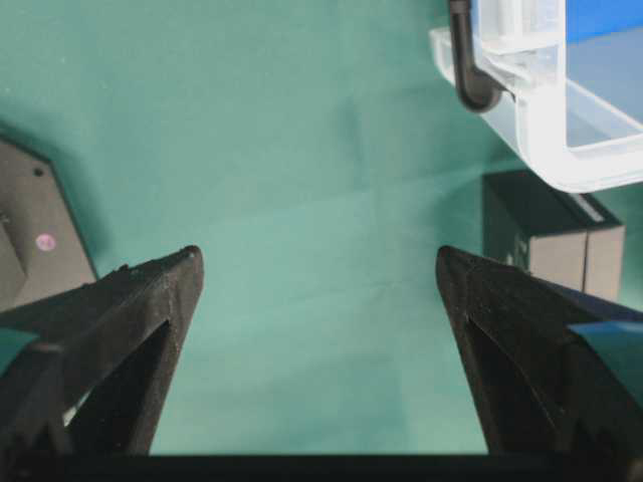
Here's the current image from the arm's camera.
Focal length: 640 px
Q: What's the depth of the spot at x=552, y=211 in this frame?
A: The spot at x=552, y=211 sits about 36.2 cm away.
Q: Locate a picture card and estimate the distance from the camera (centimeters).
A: I don't see a picture card.
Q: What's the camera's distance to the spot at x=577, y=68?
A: The depth is 32.9 cm.
